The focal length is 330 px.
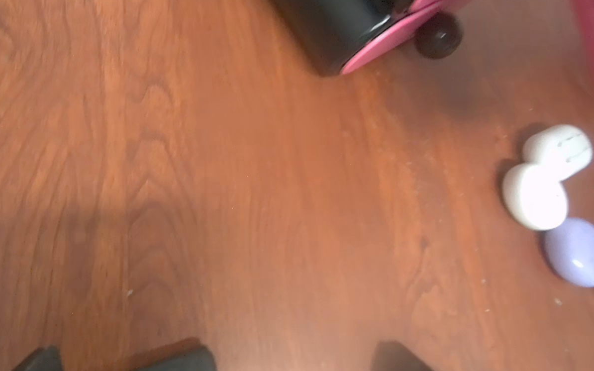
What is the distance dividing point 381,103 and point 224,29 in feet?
0.43

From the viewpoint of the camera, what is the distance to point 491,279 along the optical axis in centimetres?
28.5

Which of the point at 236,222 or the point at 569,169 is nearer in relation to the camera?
the point at 236,222

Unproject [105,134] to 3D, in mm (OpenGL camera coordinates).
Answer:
(-104, 26, -163)

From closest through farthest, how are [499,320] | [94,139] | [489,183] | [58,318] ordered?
[58,318] → [94,139] → [499,320] → [489,183]

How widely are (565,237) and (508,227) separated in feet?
0.13

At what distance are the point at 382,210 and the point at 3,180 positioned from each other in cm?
22.7

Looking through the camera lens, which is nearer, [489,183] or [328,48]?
[328,48]

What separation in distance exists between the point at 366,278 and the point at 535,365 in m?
0.14

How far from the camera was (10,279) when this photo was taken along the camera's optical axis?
128mm

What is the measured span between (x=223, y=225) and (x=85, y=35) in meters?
0.13

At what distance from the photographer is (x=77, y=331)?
138 millimetres

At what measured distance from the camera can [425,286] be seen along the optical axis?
0.25m

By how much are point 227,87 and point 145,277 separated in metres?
0.12

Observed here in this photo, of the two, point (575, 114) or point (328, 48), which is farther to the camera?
point (575, 114)

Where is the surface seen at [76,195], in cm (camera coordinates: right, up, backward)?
(-11.1, -0.5, -14.9)

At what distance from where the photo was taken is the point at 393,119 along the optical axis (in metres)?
0.28

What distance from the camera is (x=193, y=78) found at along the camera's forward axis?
19.8 cm

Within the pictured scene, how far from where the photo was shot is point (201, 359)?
155mm

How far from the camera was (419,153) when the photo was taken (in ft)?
0.93

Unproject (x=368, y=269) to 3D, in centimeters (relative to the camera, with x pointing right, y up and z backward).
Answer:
(4.2, -4.9, -23.2)

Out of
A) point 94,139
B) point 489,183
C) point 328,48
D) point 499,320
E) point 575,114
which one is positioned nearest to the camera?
point 94,139

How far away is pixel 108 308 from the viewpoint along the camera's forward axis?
0.483 ft
